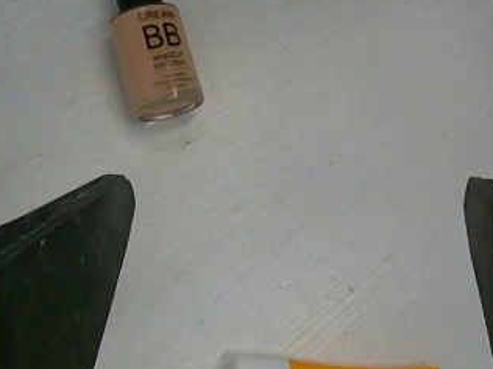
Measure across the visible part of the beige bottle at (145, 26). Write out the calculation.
Real size ~ 3.5 cm
Edge pixels: (112, 36), (180, 17)
Size in pixels = sqrt((180 - 112)**2 + (36 - 17)**2) = 71 px
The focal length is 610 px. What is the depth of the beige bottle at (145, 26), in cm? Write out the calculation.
Distance from the camera = focal length * real size / size in pixels = 610 * 3.5 / 71 = 30.1 cm
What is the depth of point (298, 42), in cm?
36.6
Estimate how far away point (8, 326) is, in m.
0.09
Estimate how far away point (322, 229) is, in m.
0.34
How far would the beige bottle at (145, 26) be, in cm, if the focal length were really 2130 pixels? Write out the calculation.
Distance from the camera = focal length * real size / size in pixels = 2130 * 3.5 / 71 = 105.0 cm
